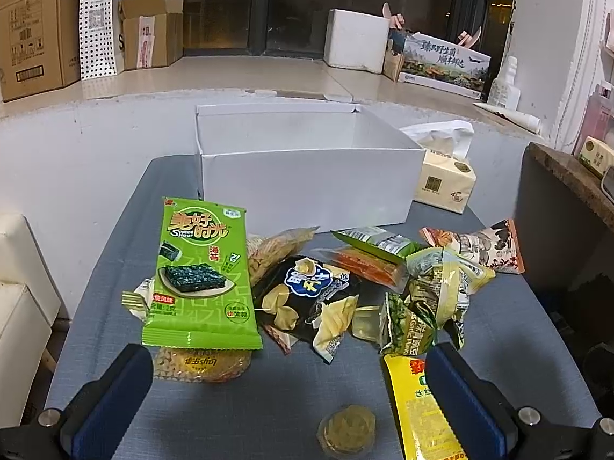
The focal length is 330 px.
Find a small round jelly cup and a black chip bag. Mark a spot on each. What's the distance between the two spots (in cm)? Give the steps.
Small round jelly cup: pixel (348, 431), depth ≈ 22.6 cm
Black chip bag: pixel (308, 297), depth ≈ 26.4 cm
Gap in the image plane ≈ 10.7 cm
Depth gap = 26.4 - 22.6 = 3.8 cm
Straight-line distance = √(gap in the image plane² + depth gap²) = √(10.7² + 3.8²) = 11.4 cm
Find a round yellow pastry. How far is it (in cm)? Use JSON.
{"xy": [201, 364], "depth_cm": 24.7}
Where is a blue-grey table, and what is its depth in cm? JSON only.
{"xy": [217, 458], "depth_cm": 20.8}
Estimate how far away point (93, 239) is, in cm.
68.9
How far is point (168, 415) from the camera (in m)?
0.229
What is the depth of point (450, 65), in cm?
76.9
